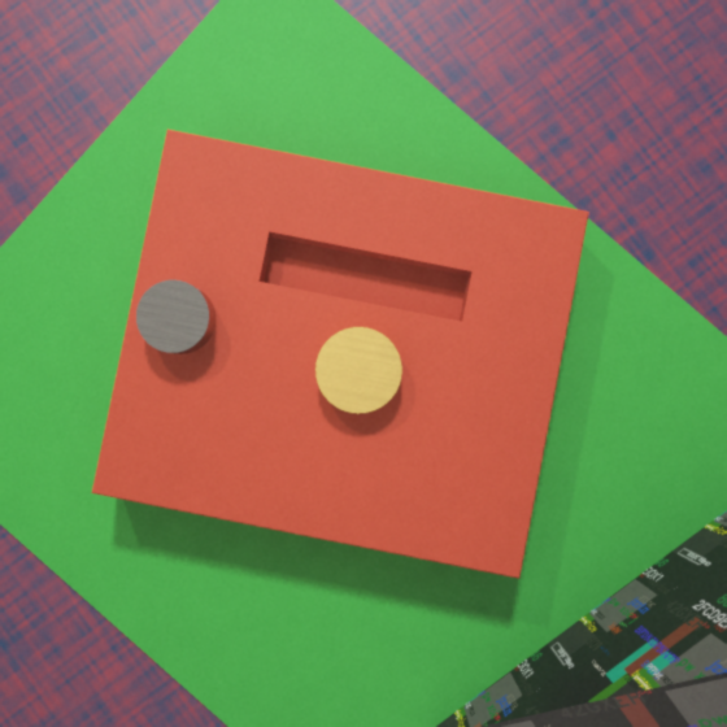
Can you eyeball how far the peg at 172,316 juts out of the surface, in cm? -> 1cm
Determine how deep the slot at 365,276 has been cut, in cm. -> 1cm
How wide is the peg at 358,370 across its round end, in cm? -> 3cm
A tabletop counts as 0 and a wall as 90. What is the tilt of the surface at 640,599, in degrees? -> 90 deg
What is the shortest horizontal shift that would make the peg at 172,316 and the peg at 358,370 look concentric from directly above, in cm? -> 6cm
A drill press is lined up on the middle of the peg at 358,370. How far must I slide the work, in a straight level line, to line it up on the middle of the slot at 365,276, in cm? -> 3cm
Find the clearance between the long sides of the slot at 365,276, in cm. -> 2cm
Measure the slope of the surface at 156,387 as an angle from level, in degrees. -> 0 deg
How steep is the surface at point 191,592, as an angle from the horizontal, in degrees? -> 0 deg
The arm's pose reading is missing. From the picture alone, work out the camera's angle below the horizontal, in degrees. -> 88 deg
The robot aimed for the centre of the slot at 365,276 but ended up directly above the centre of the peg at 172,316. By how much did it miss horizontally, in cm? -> 7cm
